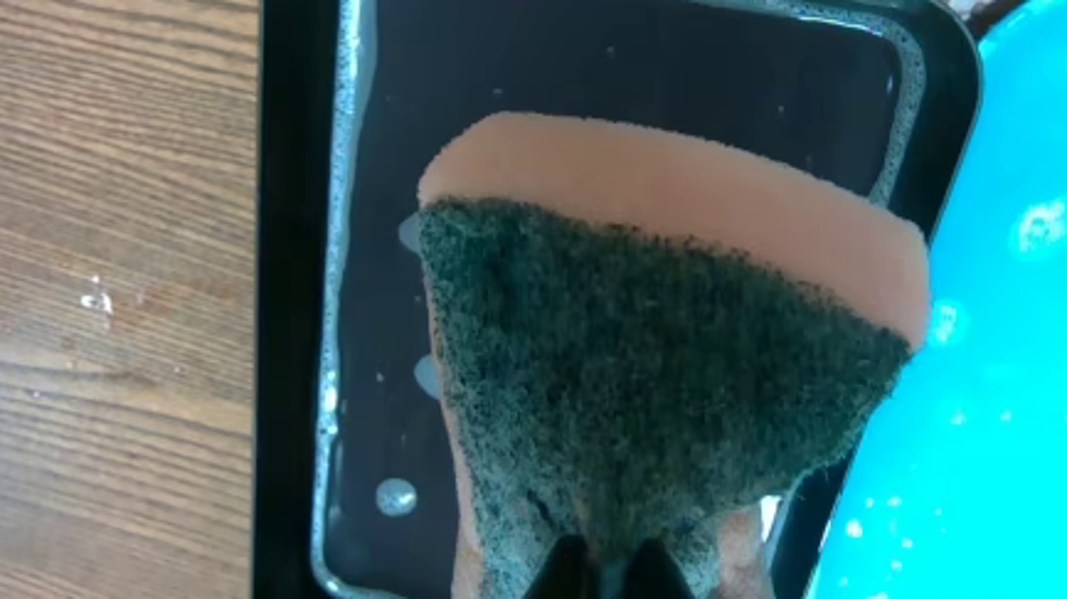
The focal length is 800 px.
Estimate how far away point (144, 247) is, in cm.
29.6
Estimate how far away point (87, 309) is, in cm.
31.0
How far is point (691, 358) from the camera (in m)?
0.091
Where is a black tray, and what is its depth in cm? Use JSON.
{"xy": [449, 11], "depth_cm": 23.9}
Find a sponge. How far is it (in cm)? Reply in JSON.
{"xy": [681, 294], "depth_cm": 8.9}
